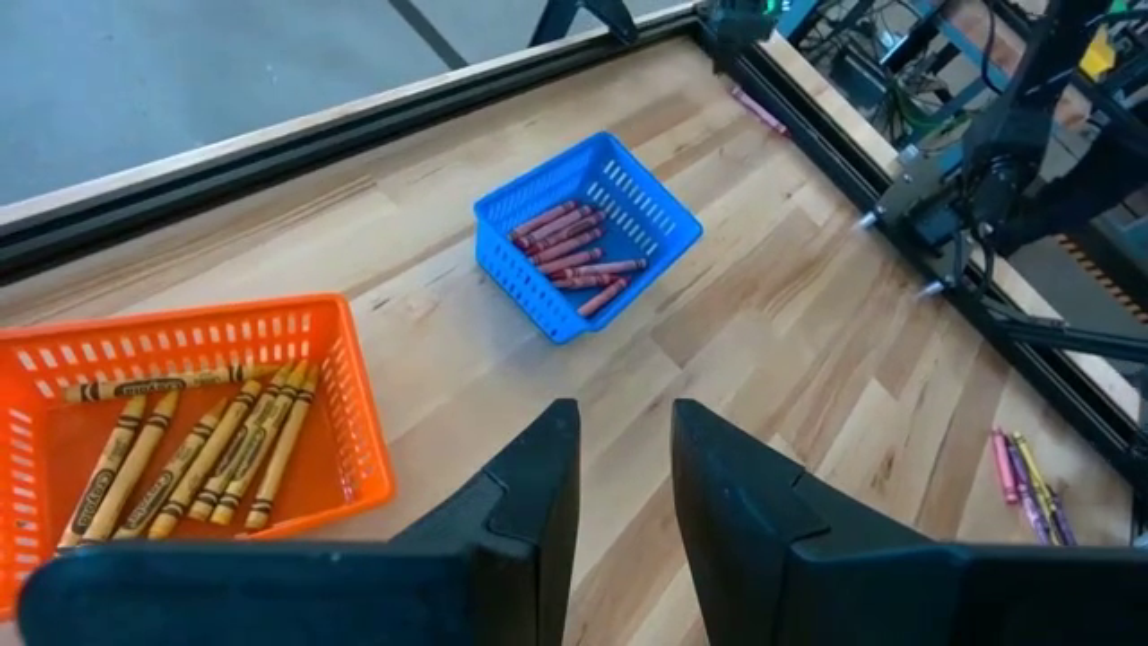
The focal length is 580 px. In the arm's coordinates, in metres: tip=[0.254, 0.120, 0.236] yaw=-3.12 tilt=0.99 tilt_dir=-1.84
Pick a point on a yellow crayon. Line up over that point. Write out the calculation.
Yellow crayon: pixel (257, 442)
Where the gripper would land: (411, 603)
Gap right in the image ≈ -0.091 m
Gap up in the image ≈ 0.068 m
Image right, in the arm's axes = (cos(yaw), sin(yaw)) = (cos(-3.12), sin(-3.12)) = (-1.000, -0.022)
Image up, in the arm's axes = (-sin(yaw), cos(yaw)) = (0.022, -1.000)
Move = gap right × image right + gap up × image up = -0.091 × (-1.000, -0.022) + 0.068 × (0.022, -1.000) = (0.092, -0.066) m
New position = tip + move = (0.254, 0.120) + (0.092, -0.066) = (0.346, 0.054) m
Length of the move = √(0.092² + (-0.066)²) = 0.113 m
Lined up already (within 0.02 m)? 0.113 ≥ 0.02, so no
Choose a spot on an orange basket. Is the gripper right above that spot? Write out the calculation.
Orange basket: pixel (280, 331)
Where the gripper would land: (411, 603)
Gap right in the image ≈ -0.092 m
Gap up in the image ≈ 0.120 m
Image right, in the arm's axes = (cos(yaw), sin(yaw)) = (cos(-3.12), sin(-3.12)) = (-1.000, -0.022)
Image up, in the arm's axes = (-sin(yaw), cos(yaw)) = (0.022, -1.000)
Move = gap right × image right + gap up × image up = -0.092 × (-1.000, -0.022) + 0.120 × (0.022, -1.000) = (0.095, -0.118) m
New position = tip + move = (0.254, 0.120) + (0.095, -0.118) = (0.349, 0.002) m
Length of the move = √(0.095² + (-0.118)²) = 0.151 m
Lined up (within 0.02 m)? 0.151 ≥ 0.02, so no
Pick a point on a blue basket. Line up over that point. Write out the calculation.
Blue basket: pixel (596, 176)
Where the gripper would land: (411, 603)
Gap right in the image ≈ 0.095 m
Gap up in the image ≈ 0.320 m
Image right, in the arm's axes = (cos(yaw), sin(yaw)) = (cos(-3.12), sin(-3.12)) = (-1.000, -0.022)
Image up, in the arm's axes = (-sin(yaw), cos(yaw)) = (0.022, -1.000)
Move = gap right × image right + gap up × image up = 0.095 × (-1.000, -0.022) + 0.320 × (0.022, -1.000) = (-0.088, -0.322) m
New position = tip + move = (0.254, 0.120) + (-0.088, -0.322) = (0.166, -0.202) m
Length of the move = √((-0.088)² + (-0.322)²) = 0.334 m
Lined up already (within 0.02 m)? 0.334 ≥ 0.02, so no
